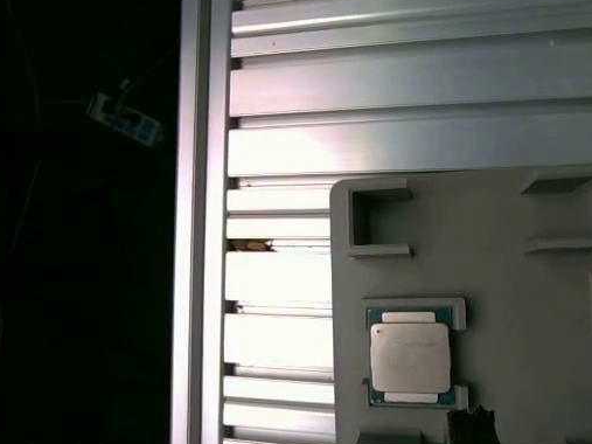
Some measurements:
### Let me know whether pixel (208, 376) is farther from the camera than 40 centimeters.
no

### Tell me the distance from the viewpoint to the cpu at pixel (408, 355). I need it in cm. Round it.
23 centimeters

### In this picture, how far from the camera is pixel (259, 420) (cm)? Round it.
28 centimeters

